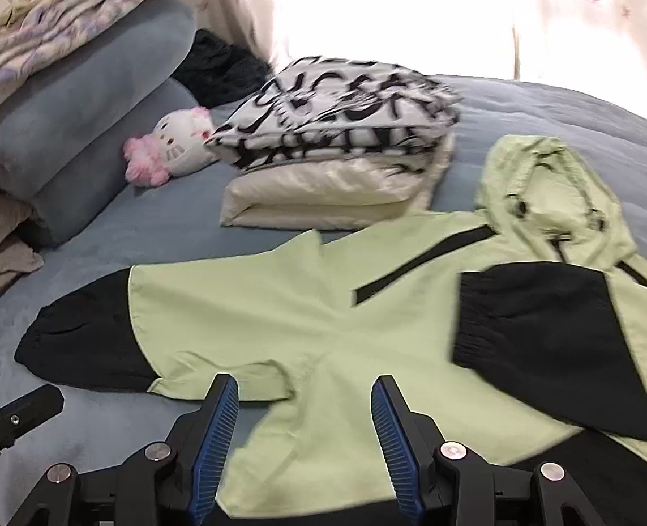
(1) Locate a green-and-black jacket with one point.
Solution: 346,319
